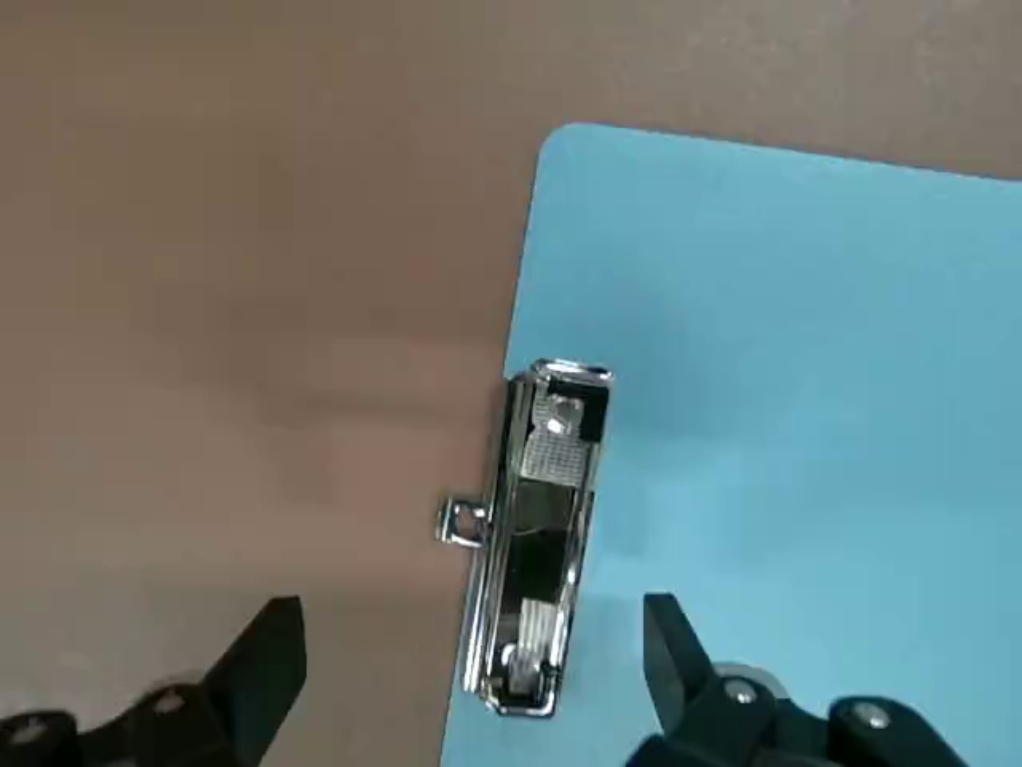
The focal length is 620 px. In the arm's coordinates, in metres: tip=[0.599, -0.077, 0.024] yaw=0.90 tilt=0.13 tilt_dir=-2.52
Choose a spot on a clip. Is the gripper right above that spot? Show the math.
Clip: at (538, 536)
Spot straight below the gripper: (487, 584)
Gap right in the picture ~ 0.014 m
Gap up in the picture ~ 0.014 m
Picture right, in the arm's axes = (cos(yaw), sin(yaw)) = (cos(0.90), sin(0.90)) = (0.622, 0.783)
Picture up, in the arm's axes = (-sin(yaw), cos(yaw)) = (-0.783, 0.622)
Move = gap right * picture right + gap up * picture up = 0.014 * (0.622, 0.783) + 0.014 * (-0.783, 0.622) = (-0.002, 0.020) m
Goal = tip + move = (0.599, -0.077) + (-0.002, 0.020) = (0.597, -0.057) m
Length of the move = sqrt((-0.002)**2 + 0.020**2) = 0.02010 m
Lined up (within 0.02 m)? 0.02010 >= 0.02, so no
